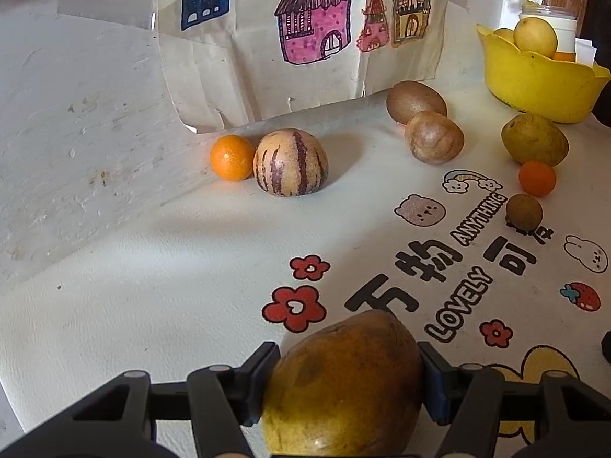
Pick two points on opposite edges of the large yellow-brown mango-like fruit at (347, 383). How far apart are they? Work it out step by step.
Real span ≈ 4.9 cm
Endpoints: (267, 383), (422, 383)
Span in pixels = 422 - 267 = 155 px
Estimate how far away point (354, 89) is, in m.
0.34
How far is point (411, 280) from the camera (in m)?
0.22
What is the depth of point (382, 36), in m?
0.33
